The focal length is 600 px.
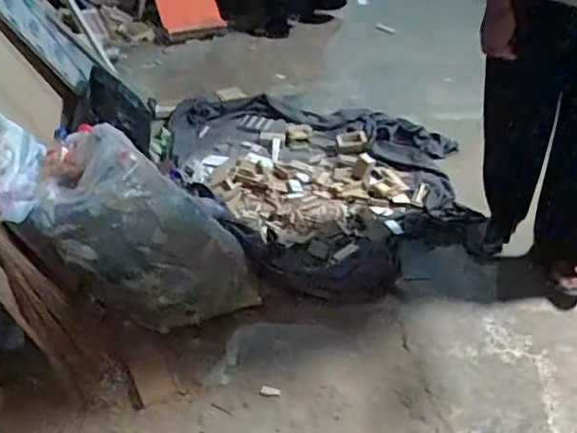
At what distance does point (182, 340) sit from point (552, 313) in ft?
3.445

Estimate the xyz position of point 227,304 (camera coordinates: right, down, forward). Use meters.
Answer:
(-0.170, 0.244, 1.658)

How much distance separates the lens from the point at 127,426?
144.2 centimetres

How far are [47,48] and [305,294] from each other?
145.0cm

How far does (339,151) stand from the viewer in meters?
2.366

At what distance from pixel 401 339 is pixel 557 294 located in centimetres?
50.8

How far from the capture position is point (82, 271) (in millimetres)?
1509

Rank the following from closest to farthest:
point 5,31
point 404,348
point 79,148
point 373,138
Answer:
point 79,148 → point 404,348 → point 5,31 → point 373,138

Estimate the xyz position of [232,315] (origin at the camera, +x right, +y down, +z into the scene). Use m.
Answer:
(-0.156, 0.274, 1.649)

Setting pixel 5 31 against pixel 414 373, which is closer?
pixel 414 373

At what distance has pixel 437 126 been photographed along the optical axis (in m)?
2.484

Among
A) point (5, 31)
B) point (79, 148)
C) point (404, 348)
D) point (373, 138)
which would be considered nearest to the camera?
point (79, 148)

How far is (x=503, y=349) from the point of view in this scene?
1.624 meters

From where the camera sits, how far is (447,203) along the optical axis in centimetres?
210.4

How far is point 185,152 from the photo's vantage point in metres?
2.535

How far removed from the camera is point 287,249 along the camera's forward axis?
72.54 inches

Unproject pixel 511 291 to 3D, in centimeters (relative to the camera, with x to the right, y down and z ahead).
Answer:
(66.7, 22.5, 178.3)

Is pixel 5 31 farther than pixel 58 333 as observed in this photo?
Yes

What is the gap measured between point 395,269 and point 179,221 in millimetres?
673

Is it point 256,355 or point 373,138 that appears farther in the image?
point 373,138

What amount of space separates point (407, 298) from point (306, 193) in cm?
57.0

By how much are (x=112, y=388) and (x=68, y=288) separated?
27.8 centimetres

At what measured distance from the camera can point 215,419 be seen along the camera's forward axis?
147.9 centimetres
